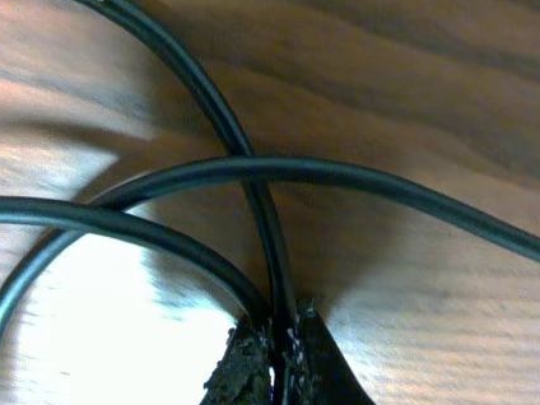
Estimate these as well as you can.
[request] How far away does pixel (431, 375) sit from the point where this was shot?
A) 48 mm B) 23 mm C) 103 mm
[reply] C
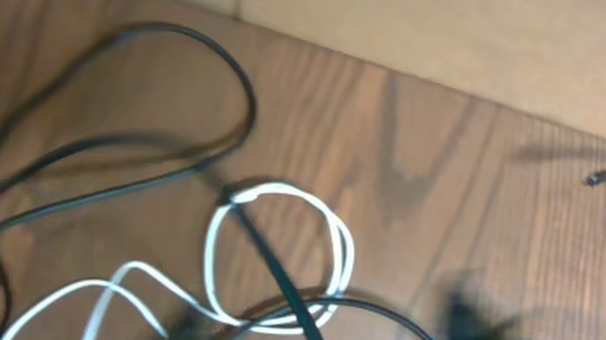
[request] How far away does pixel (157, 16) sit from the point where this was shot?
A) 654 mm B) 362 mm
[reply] B
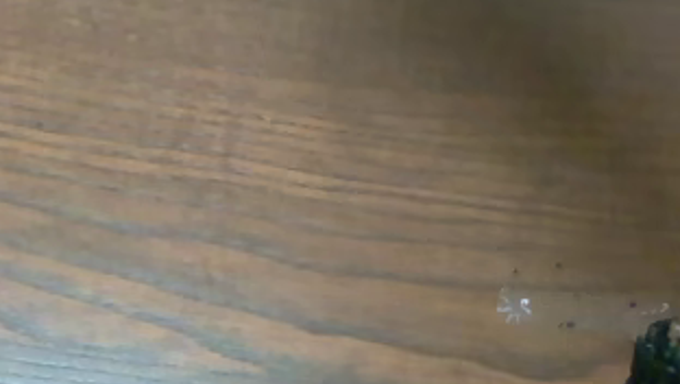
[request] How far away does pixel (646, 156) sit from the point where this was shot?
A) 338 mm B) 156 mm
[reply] A
